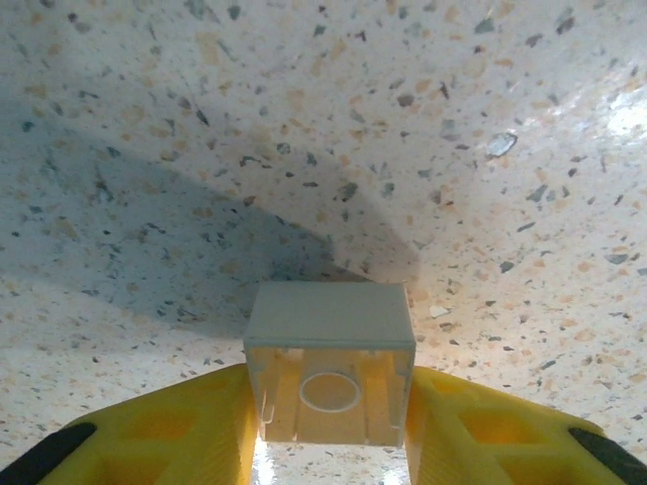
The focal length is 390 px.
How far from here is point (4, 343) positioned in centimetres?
11.2

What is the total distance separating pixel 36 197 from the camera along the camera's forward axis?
86 mm

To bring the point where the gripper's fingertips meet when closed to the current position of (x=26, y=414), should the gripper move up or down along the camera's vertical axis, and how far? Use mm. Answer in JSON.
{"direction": "down", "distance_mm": 23}

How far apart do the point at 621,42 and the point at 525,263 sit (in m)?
0.044

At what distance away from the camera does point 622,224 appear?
8.0 cm

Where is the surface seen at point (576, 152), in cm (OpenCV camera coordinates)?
(4.7, -1.7, 7.3)

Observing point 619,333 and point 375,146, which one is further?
point 619,333

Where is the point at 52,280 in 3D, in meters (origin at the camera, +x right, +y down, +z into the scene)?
(-0.068, 0.010, 0.098)

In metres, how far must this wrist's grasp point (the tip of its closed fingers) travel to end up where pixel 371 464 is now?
0.058

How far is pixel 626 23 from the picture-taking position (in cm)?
6.2

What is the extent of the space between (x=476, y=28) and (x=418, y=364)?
79 mm

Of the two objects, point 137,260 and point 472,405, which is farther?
point 137,260

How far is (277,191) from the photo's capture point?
81 millimetres

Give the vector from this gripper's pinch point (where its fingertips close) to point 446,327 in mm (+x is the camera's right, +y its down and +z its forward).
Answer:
(29, -13, 5)

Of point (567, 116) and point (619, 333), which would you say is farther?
point (619, 333)

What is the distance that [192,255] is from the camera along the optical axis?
0.299 ft

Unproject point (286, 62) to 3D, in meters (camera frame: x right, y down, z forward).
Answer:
(-0.006, -0.031, 0.068)

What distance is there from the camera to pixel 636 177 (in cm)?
7.5

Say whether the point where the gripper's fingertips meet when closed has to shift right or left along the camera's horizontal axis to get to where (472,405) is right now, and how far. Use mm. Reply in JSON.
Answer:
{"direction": "right", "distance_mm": 25}

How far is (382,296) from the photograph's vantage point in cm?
8.4

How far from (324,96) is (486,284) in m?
0.055

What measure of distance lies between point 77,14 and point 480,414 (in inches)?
3.87

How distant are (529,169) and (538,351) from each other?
51mm

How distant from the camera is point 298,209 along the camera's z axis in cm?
8.3

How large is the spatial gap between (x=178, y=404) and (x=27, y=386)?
8.6 cm
